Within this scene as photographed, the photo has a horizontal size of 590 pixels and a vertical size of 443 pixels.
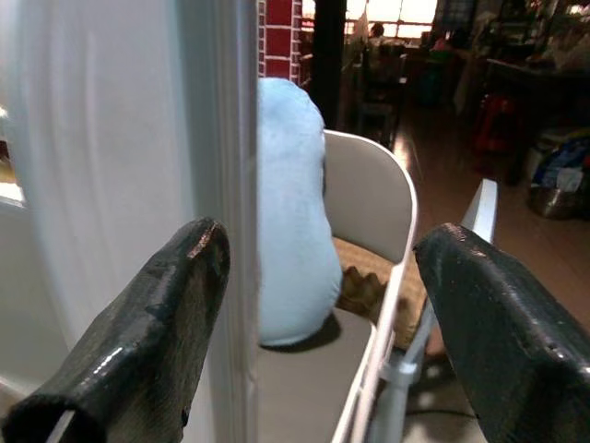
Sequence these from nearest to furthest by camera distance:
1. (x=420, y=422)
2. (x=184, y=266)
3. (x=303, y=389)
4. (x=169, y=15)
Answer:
(x=184, y=266), (x=169, y=15), (x=303, y=389), (x=420, y=422)

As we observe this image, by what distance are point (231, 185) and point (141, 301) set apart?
13.7 cm

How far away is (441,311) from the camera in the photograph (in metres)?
0.092

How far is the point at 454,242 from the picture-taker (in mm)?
88

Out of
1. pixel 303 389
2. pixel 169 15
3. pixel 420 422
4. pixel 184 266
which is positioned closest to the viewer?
pixel 184 266

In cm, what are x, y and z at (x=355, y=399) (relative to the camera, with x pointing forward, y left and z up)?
(53.9, -9.0, -26.7)

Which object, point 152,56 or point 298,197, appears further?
point 298,197

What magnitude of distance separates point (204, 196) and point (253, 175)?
0.092 feet

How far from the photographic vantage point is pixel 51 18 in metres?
0.181

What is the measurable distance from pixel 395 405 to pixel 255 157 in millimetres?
745

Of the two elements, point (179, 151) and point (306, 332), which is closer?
point (179, 151)

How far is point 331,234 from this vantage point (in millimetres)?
570

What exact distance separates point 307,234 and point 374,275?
0.181 m

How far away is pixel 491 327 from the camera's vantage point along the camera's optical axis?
2.71 inches

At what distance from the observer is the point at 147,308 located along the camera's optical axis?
6.3 cm

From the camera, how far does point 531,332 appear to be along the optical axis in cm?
6.0

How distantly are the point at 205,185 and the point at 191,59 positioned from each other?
6.1 centimetres

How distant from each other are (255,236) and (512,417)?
171 millimetres

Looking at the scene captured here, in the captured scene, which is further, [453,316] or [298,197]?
[298,197]

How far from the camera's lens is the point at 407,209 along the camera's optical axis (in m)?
0.579

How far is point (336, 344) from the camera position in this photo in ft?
2.057

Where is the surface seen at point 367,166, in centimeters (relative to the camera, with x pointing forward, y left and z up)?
(60.2, -11.9, 8.0)

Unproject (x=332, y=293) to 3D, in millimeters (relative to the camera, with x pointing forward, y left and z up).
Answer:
(564, -58, -117)
